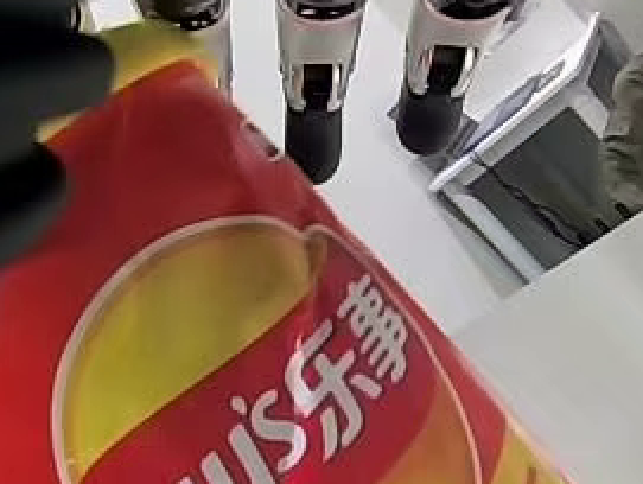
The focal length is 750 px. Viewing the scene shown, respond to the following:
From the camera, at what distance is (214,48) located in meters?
0.116

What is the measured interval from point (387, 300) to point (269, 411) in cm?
2.3

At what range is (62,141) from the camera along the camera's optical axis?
0.099m

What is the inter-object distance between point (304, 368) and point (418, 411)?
0.017 metres

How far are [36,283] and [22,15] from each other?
2.06 inches

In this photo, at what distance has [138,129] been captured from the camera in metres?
0.100

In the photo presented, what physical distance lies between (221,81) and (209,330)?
46 mm

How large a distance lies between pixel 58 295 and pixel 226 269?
0.073 ft

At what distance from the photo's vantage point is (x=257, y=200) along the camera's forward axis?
0.101 meters

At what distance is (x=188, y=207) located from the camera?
98mm

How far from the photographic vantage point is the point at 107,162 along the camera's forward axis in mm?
98

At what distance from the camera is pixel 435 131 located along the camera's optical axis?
0.479 feet

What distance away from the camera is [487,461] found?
4.03 inches

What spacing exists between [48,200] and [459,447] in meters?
0.068

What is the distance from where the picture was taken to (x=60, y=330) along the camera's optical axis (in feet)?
0.306

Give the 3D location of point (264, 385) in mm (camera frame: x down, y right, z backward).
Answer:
(19, -8, -95)

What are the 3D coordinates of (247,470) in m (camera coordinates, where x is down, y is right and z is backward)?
(0.029, -0.009, -0.093)

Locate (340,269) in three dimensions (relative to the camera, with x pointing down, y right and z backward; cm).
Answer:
(0.4, 0.2, -10.3)
